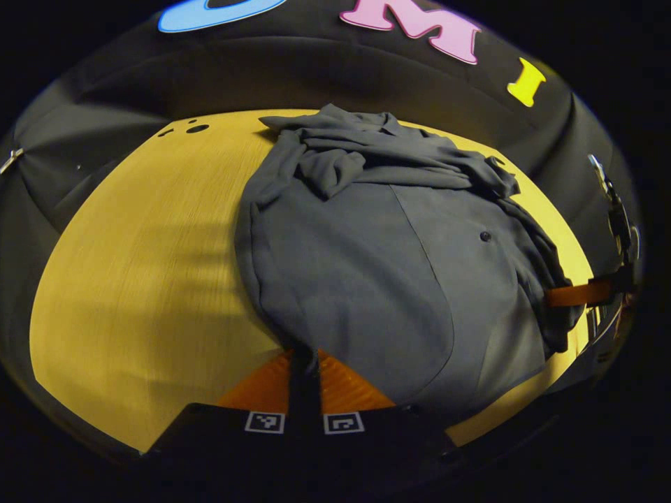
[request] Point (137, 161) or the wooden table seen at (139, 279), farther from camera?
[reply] point (137, 161)
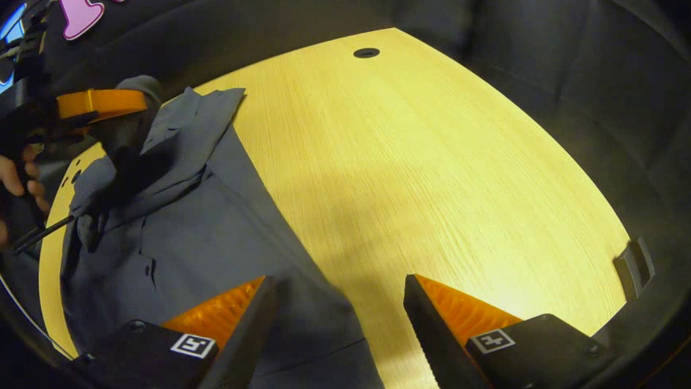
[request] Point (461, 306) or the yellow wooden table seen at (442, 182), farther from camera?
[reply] the yellow wooden table seen at (442, 182)
